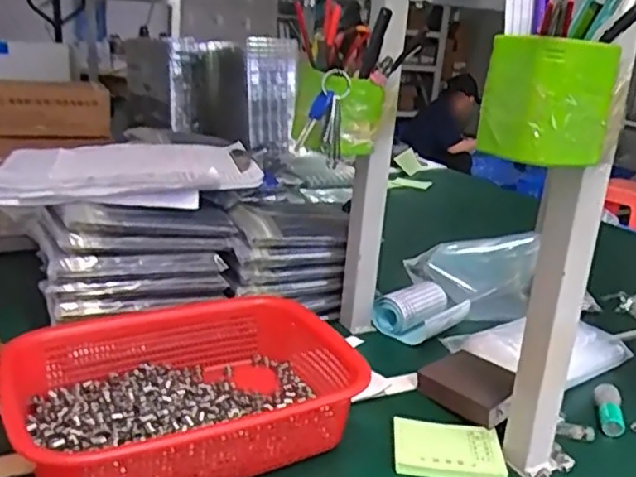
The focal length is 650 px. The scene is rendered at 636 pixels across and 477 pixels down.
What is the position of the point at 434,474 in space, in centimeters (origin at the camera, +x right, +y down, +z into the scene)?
(10.0, 20.2, 55.2)

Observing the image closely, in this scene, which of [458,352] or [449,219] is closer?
[458,352]

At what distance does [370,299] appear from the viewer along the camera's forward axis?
2.713ft

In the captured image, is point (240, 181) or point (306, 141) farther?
point (240, 181)

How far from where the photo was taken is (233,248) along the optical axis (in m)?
0.774

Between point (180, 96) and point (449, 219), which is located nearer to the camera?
point (449, 219)

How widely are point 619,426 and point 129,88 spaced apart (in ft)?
8.363

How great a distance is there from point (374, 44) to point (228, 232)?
27.6 cm

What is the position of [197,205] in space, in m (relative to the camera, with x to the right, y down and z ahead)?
(-0.141, -0.038, 0.761)

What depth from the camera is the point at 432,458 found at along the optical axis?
56.5 cm

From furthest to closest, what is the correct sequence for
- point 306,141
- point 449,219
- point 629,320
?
point 449,219 → point 629,320 → point 306,141

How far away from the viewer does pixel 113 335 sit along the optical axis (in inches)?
25.06

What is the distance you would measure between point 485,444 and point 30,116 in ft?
4.119

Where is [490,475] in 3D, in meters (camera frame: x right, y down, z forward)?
(0.149, 0.204, 0.554)

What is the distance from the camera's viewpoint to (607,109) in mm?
449

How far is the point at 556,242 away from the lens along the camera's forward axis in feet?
1.655

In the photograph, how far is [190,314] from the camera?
0.668m

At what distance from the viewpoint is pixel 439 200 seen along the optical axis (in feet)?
5.988

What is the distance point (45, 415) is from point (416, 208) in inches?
54.07

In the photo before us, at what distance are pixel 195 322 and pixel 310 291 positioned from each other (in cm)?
19.6

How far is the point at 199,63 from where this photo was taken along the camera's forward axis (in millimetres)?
2172

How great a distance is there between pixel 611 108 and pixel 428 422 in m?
0.330

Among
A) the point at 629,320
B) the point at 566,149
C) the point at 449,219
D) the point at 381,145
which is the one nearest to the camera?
the point at 566,149
